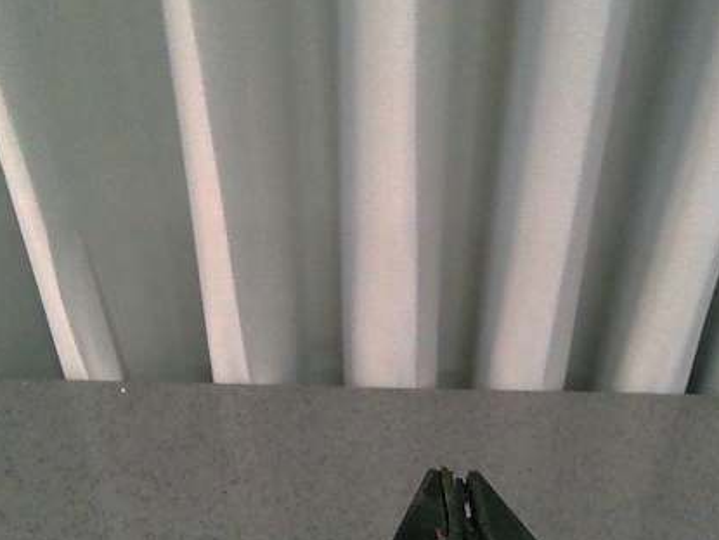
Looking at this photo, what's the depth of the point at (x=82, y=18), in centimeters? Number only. 46.9
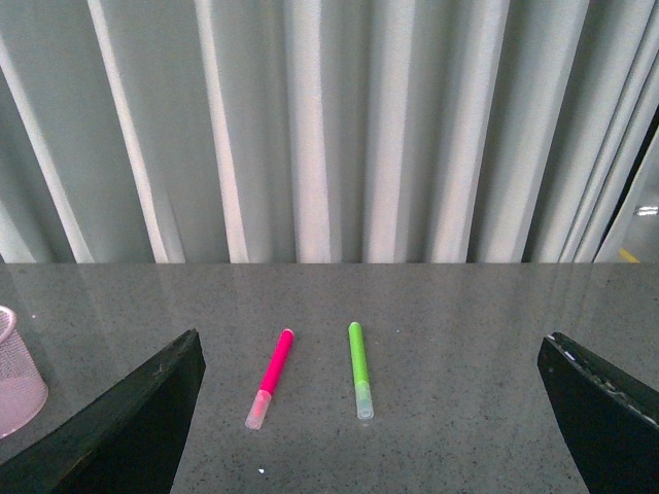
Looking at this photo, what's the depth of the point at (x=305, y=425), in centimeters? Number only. 39.7
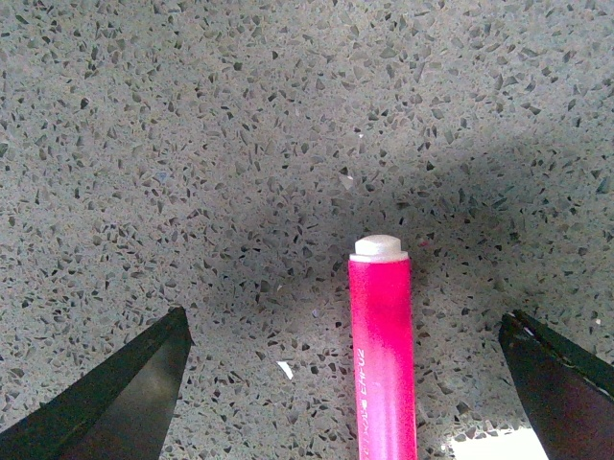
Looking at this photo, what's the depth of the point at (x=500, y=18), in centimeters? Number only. 10.0
